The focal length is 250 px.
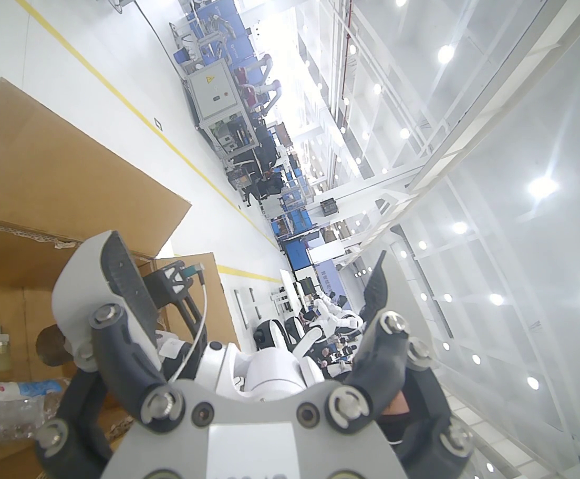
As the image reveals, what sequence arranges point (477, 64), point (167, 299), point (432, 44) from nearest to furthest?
point (167, 299), point (477, 64), point (432, 44)

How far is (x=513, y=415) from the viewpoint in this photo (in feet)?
22.693

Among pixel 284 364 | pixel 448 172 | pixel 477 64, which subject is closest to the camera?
pixel 284 364

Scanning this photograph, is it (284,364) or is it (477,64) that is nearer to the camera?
(284,364)

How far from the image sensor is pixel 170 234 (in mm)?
427

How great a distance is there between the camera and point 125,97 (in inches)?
81.22

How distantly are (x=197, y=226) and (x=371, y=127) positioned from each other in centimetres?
668.2

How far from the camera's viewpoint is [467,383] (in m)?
7.844

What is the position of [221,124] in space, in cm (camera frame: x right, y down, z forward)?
(-120.9, -204.3, 433.0)

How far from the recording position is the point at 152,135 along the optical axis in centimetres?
234.6

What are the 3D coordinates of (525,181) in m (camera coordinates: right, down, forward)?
(4.243, -1.042, 4.706)

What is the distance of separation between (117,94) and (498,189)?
260.81 inches

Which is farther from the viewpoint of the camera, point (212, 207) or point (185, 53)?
point (185, 53)

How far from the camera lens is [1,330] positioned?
276mm

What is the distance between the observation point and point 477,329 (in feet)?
24.226

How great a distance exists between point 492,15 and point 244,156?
4.586 m

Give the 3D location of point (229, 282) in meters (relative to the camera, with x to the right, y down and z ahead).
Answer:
(-0.731, 0.517, 3.008)

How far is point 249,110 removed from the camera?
434.8 centimetres

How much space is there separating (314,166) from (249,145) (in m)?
3.726

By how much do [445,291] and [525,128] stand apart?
513.4 cm

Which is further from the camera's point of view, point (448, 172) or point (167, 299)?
point (448, 172)

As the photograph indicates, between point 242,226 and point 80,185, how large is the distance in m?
4.511

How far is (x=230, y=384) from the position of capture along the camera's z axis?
0.251 metres
